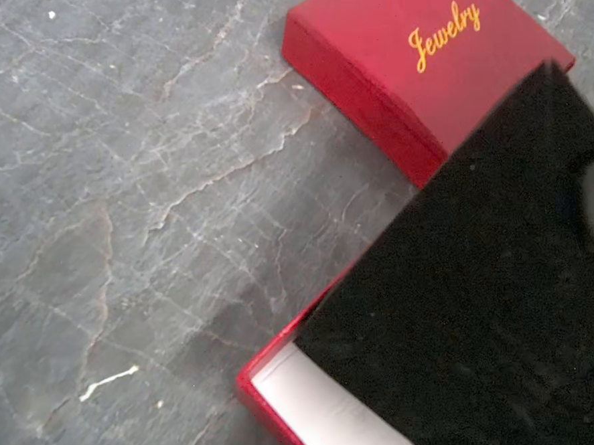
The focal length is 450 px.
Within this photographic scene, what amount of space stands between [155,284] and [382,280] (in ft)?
0.235

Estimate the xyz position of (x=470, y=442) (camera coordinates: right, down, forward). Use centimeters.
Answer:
(4.2, 5.0, 10.1)

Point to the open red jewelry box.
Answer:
(276, 415)

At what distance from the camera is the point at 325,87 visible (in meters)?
0.174

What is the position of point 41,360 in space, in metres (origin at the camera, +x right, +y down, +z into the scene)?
(-0.068, 0.035, 0.125)

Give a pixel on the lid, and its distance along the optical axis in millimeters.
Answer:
(407, 20), 172 millimeters

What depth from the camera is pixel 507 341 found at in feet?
0.299

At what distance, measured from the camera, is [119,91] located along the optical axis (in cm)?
16.4

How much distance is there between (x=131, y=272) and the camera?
139mm

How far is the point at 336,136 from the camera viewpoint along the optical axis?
17.1 cm

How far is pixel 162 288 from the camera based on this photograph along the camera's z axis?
13.8 cm

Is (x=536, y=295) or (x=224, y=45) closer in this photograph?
(x=536, y=295)

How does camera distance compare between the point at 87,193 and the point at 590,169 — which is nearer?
the point at 590,169

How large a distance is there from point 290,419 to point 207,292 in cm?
4.3

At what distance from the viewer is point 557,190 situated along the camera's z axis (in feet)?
0.273

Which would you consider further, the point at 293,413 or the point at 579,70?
the point at 579,70

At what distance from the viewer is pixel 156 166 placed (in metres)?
0.155

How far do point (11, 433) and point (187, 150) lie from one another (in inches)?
3.59
